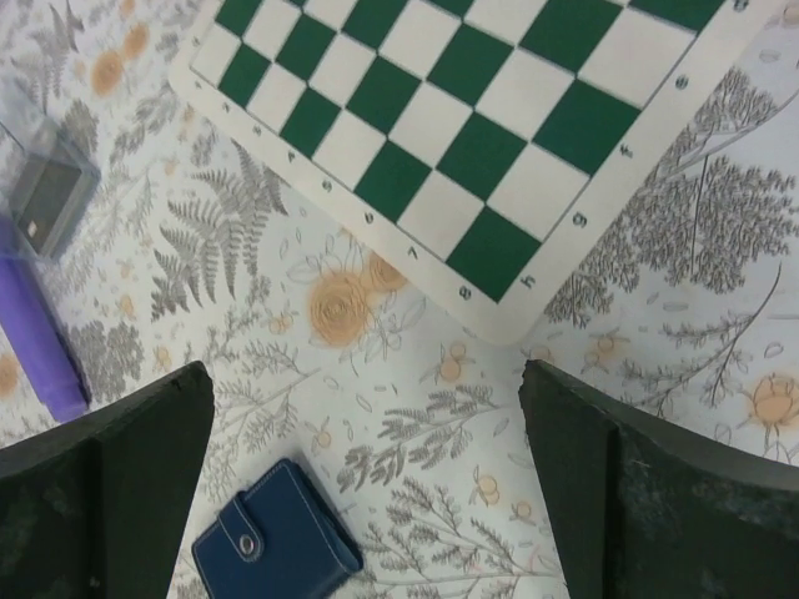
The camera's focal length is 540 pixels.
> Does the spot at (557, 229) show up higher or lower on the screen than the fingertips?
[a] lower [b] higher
[b]
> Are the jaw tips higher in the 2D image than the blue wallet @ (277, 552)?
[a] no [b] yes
[b]
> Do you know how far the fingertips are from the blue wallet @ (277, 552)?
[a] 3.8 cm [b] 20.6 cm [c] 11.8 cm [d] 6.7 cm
[b]
